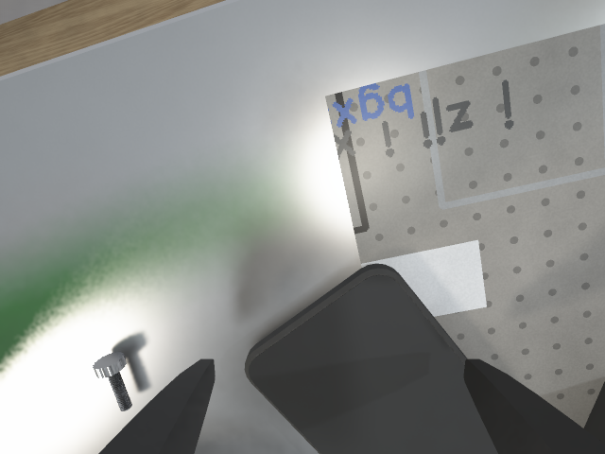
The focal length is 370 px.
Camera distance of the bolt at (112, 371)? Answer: The bolt at (112, 371) sits about 15.0cm away.
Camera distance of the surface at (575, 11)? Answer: The surface at (575, 11) sits about 11.7cm away.
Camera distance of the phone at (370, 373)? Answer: The phone at (370, 373) sits about 14.5cm away.
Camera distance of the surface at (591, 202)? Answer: The surface at (591, 202) sits about 13.2cm away.
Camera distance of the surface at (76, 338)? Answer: The surface at (76, 338) sits about 15.9cm away.
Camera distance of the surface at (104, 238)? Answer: The surface at (104, 238) sits about 14.6cm away.
